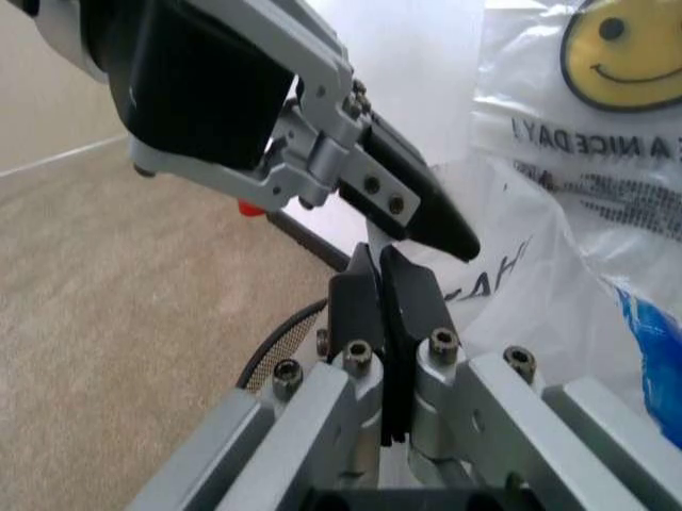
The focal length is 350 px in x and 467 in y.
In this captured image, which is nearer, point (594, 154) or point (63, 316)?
point (594, 154)

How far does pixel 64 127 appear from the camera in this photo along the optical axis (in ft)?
5.454

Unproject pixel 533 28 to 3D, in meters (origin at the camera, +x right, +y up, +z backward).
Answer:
(0.197, 0.173, -0.343)

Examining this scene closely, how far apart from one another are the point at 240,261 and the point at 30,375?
0.473 m

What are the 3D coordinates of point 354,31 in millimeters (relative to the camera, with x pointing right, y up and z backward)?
(27, 270, -547)

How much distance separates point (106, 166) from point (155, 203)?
52.9cm

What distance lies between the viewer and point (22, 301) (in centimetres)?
90.9

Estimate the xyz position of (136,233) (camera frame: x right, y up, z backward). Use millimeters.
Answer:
(-633, 58, -1087)

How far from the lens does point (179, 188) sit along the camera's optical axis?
127.9 centimetres

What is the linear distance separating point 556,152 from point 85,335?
3.092 feet

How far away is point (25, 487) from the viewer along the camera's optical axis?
1.827 ft

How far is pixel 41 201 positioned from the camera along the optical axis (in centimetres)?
134.5

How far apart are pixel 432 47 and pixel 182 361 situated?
0.630 meters

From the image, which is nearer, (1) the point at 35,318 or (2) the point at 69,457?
(2) the point at 69,457

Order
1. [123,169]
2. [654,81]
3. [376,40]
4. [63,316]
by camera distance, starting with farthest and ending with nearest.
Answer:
[123,169] → [63,316] → [376,40] → [654,81]

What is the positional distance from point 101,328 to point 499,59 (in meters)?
0.892

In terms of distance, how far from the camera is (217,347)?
72.4 cm

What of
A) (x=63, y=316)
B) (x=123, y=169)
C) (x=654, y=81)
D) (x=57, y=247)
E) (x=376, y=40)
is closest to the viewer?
(x=654, y=81)

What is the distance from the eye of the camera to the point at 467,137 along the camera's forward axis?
0.464 metres

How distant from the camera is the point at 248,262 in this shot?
918 millimetres

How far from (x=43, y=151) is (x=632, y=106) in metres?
2.159

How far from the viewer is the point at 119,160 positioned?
1.576 metres

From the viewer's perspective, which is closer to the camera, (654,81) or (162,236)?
(654,81)
